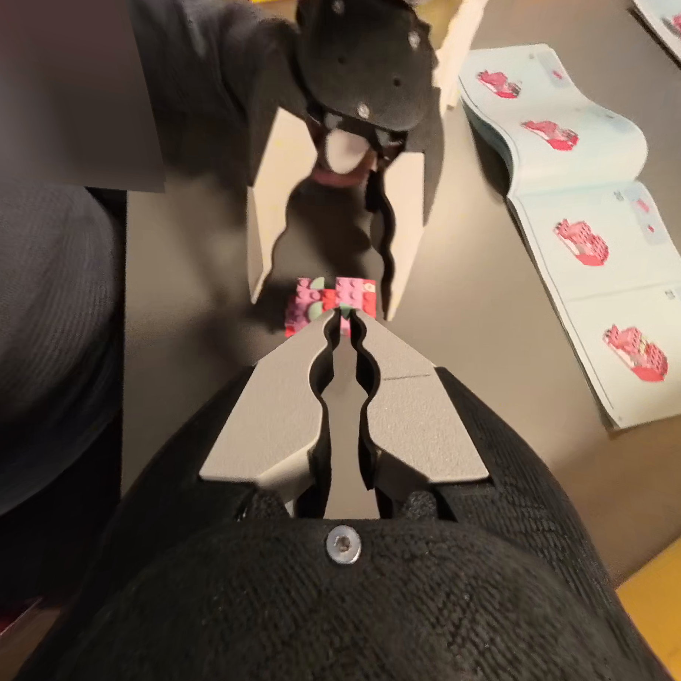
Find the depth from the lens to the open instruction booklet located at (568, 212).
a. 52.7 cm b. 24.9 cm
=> b
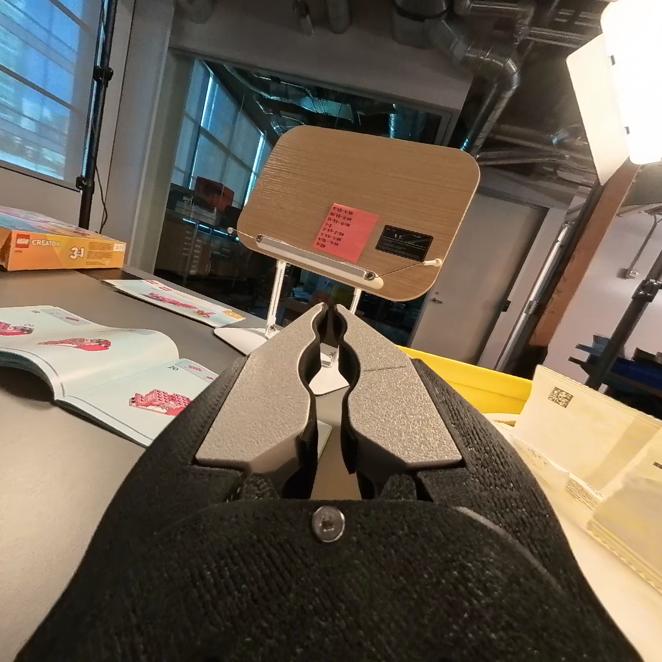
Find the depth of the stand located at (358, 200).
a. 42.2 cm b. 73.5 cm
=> a
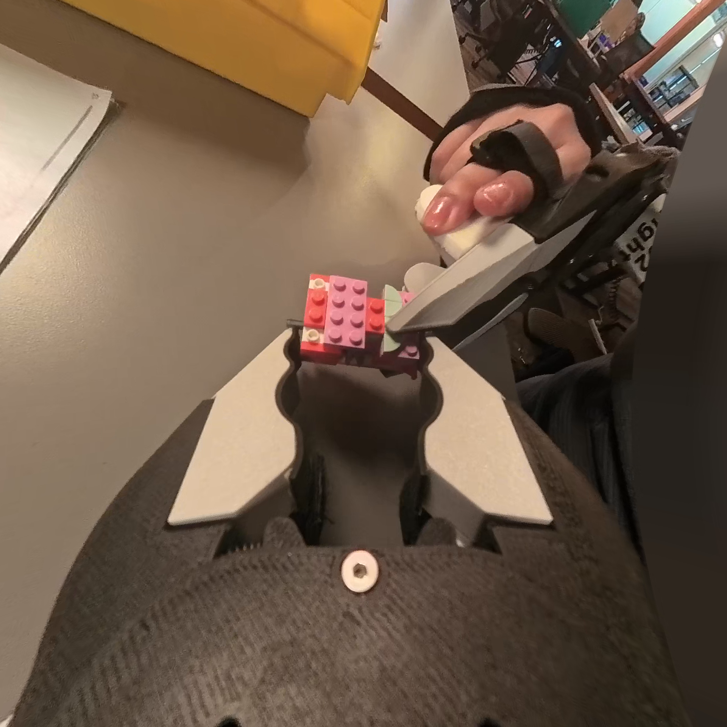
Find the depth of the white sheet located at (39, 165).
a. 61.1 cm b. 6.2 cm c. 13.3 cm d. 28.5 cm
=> c
